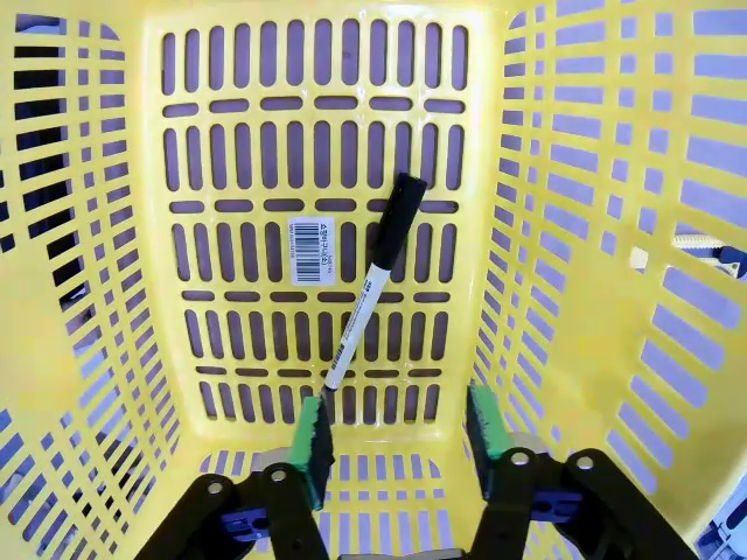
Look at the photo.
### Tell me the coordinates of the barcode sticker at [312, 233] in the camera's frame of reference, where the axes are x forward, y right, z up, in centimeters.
(22.2, -3.1, 2.6)

